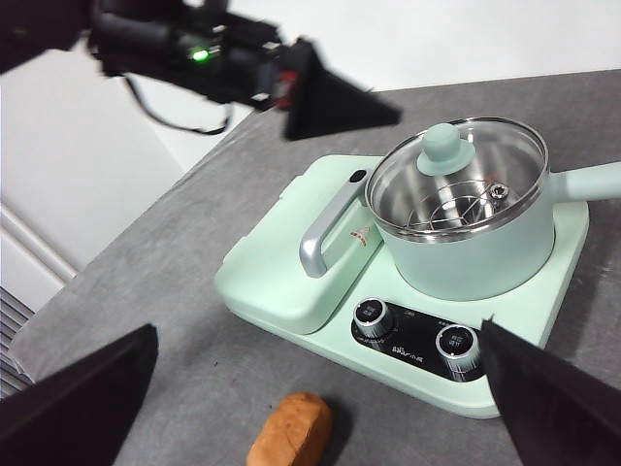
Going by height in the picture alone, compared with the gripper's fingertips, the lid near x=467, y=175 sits higher.
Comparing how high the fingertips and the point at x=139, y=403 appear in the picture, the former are higher.
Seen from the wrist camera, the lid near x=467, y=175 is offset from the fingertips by 5.1 inches to the right.
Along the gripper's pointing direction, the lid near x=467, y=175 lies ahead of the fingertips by 10.5 inches.
